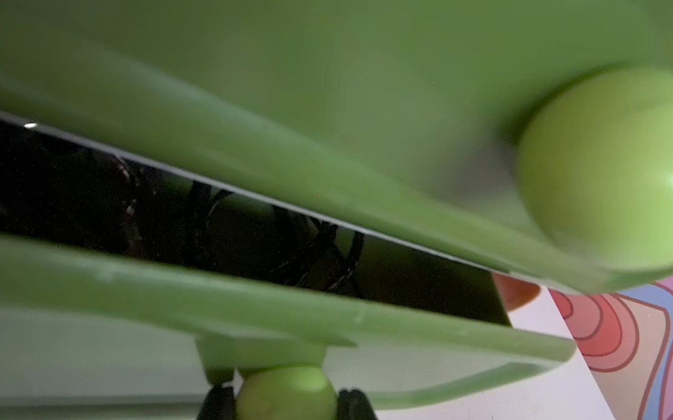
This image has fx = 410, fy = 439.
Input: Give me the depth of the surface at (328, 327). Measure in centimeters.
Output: I'd estimate 7.9 cm.
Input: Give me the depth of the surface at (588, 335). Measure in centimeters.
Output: I'd estimate 61.9 cm.
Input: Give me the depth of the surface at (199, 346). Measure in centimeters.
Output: I'd estimate 7.3 cm.
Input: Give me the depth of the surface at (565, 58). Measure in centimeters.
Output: I'd estimate 4.7 cm.
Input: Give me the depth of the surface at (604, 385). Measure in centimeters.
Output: I'd estimate 60.0 cm.
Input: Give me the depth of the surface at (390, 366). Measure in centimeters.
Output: I'd estimate 11.2 cm.
